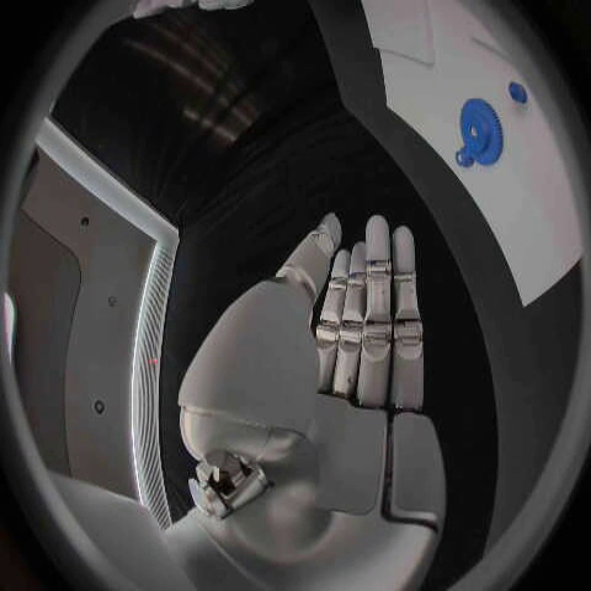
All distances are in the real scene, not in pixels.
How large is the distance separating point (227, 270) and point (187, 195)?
867 millimetres

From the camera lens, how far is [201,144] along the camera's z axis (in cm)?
88.8

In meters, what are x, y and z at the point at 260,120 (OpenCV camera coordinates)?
(-0.262, -0.979, 0.907)

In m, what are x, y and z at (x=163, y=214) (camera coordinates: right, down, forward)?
(-1.235, -0.604, 1.186)

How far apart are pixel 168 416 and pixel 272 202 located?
121.8 cm

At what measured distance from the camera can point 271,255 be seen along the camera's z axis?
72.1 centimetres

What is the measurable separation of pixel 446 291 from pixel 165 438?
154.0 cm

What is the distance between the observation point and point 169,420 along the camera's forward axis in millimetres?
773

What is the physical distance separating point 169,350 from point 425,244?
4.680 feet

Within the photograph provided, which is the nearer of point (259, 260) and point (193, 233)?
point (259, 260)

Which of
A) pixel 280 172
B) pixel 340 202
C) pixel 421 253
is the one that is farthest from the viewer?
pixel 280 172

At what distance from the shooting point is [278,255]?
701 mm

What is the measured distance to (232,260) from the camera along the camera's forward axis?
83.7 cm

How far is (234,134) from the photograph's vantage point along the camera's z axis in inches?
36.51

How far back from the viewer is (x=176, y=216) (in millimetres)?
1256

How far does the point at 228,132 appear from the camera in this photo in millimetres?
898

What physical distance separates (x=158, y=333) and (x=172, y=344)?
0.203 metres

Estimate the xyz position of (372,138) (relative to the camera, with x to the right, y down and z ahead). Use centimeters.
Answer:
(36.0, -62.0, 64.1)

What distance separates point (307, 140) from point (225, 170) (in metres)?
0.680

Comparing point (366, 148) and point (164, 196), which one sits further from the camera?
point (164, 196)

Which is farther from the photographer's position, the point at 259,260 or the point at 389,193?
the point at 259,260

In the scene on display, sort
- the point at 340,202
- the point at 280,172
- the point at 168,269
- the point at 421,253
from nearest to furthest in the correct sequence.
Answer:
the point at 421,253 < the point at 340,202 < the point at 280,172 < the point at 168,269

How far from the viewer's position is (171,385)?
0.834m
